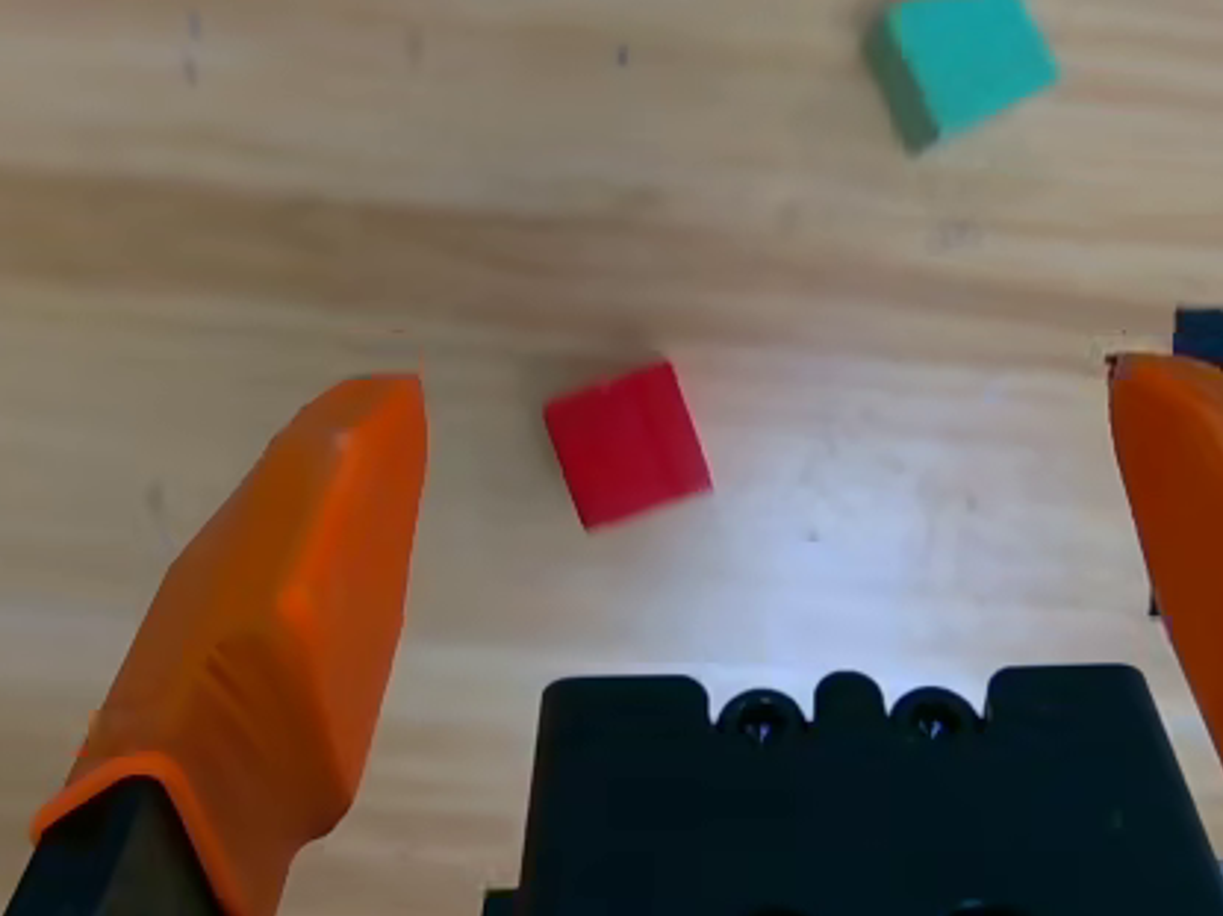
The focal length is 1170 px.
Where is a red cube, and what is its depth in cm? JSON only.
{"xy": [626, 437], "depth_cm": 33.3}
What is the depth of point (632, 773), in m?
0.074
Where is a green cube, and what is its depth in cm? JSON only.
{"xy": [953, 54], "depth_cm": 34.1}
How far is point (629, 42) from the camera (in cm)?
37.5
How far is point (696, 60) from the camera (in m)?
0.376
